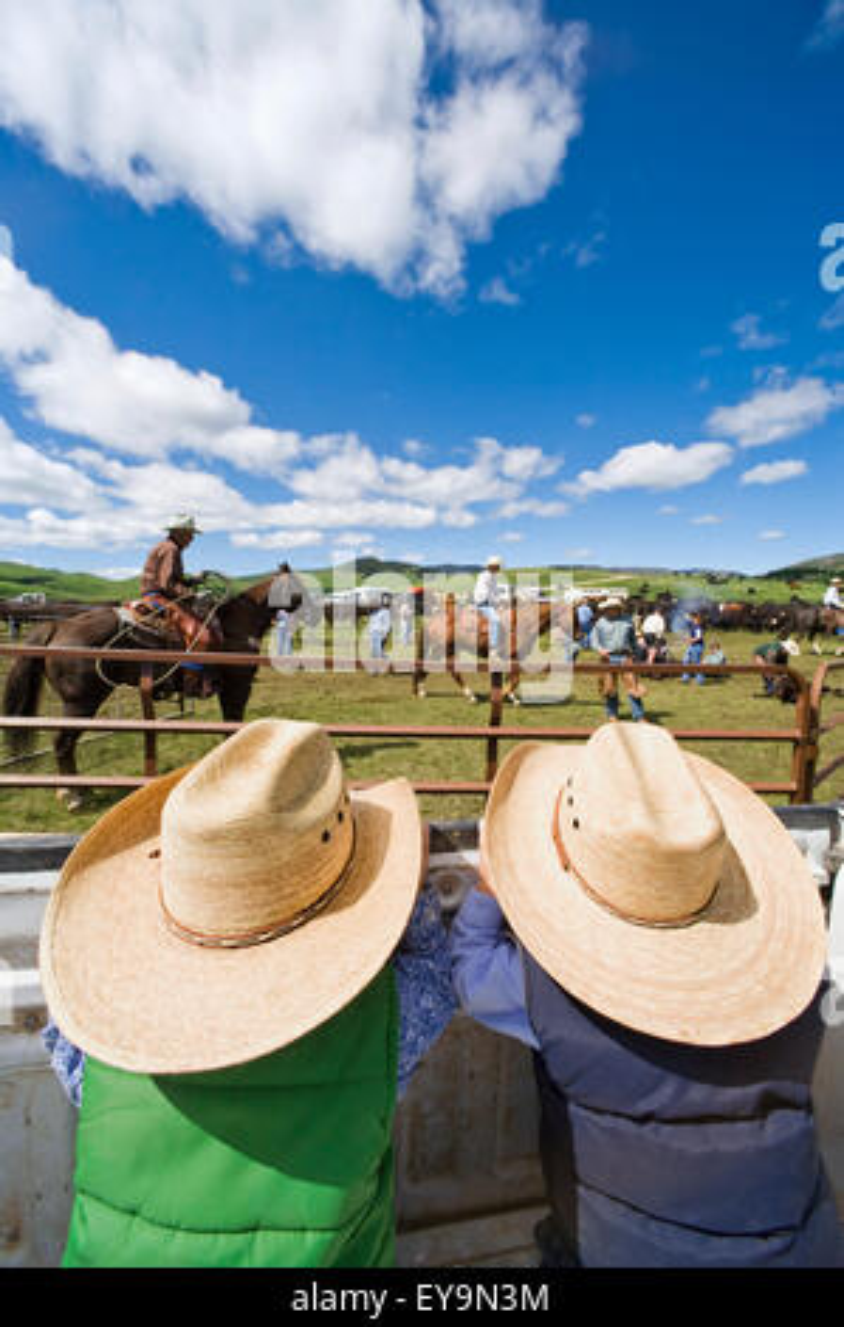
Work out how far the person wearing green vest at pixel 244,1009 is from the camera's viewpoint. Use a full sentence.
In camera coordinates, the person wearing green vest at pixel 244,1009 has a depth of 73.7 centimeters.
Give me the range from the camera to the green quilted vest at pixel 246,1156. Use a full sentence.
The estimated depth of the green quilted vest at pixel 246,1156 from the camera is 70.1 centimeters.
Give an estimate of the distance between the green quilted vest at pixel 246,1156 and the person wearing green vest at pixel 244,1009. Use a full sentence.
The actual distance between the green quilted vest at pixel 246,1156 and the person wearing green vest at pixel 244,1009 is close to 14.1 centimeters.
